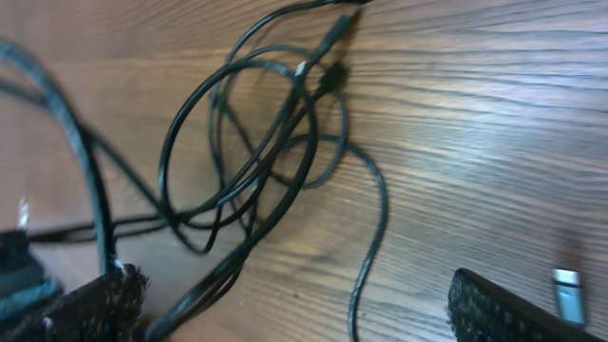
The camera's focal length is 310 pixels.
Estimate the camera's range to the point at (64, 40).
About 53.7 cm.
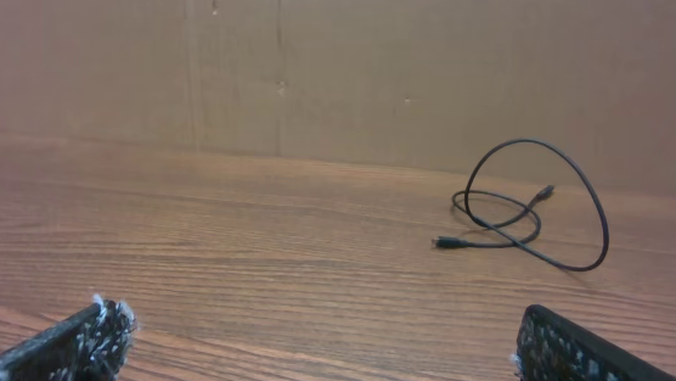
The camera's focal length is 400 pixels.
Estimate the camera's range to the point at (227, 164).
About 61.7 cm.
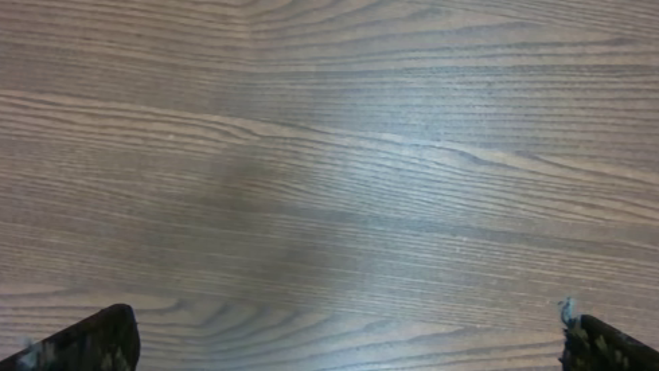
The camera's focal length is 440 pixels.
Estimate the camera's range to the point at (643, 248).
About 39.1 cm.
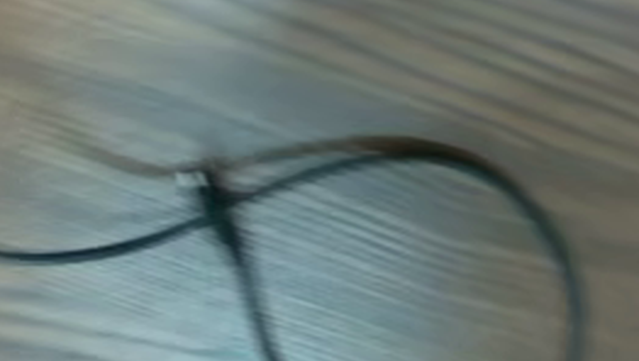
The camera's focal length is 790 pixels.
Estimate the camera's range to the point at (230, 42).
About 25.2 cm.
